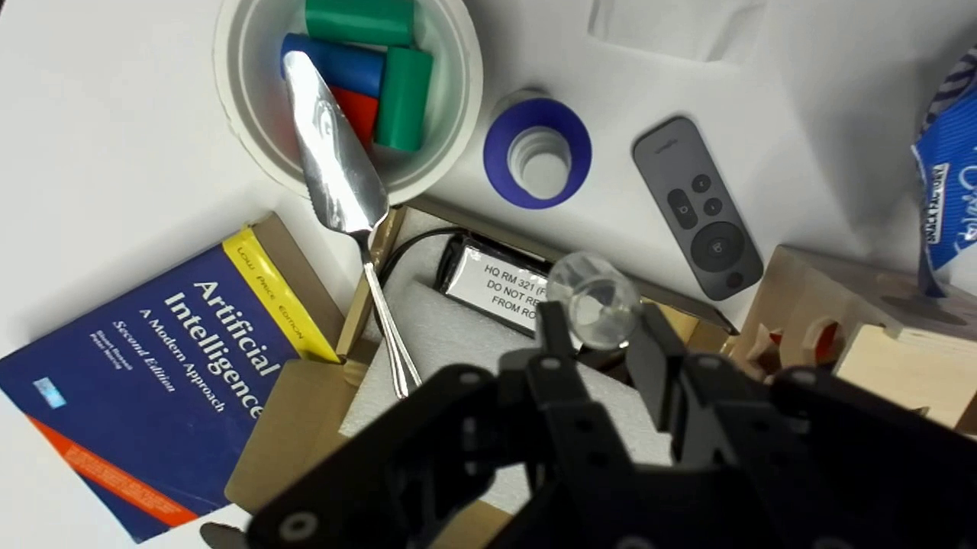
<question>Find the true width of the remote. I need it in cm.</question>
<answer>4.8 cm</answer>
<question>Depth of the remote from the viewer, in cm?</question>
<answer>40.0 cm</answer>
